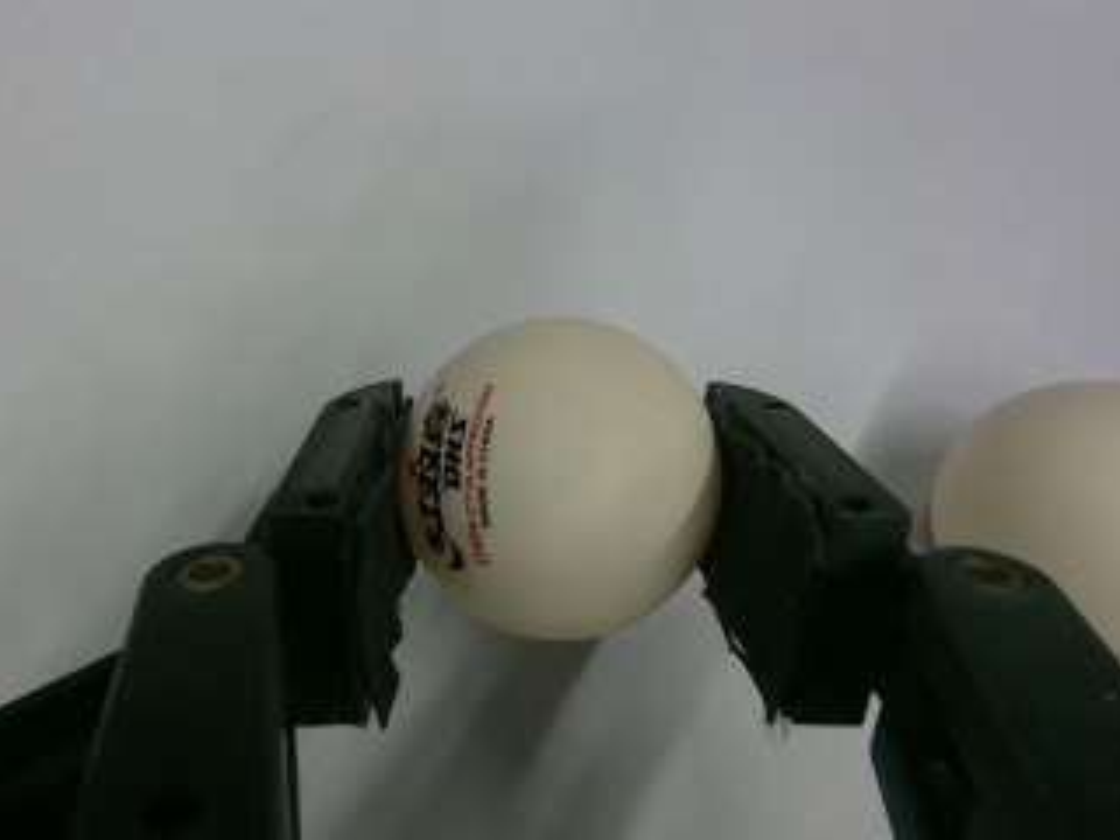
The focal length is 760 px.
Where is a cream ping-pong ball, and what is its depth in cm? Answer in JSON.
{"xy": [558, 453], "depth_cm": 6.8}
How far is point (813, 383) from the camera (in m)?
0.139
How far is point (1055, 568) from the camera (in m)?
0.101
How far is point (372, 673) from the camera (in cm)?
8.1
